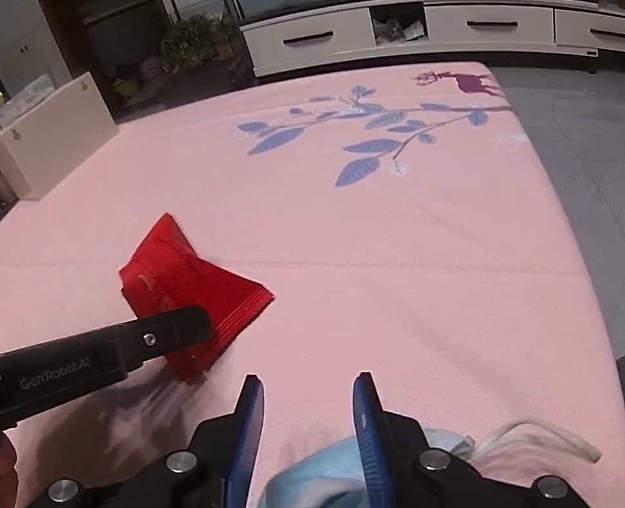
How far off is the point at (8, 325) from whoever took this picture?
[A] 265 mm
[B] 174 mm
A
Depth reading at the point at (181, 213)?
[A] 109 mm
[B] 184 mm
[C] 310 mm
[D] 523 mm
C
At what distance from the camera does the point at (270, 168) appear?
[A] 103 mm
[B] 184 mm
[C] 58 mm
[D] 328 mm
D
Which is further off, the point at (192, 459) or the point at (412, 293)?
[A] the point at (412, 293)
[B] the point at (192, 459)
A
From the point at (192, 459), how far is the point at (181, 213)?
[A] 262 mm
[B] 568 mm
A
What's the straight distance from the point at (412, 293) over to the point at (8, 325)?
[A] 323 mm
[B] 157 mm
A
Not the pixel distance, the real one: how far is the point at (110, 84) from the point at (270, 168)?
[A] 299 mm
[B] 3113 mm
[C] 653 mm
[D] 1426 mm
B
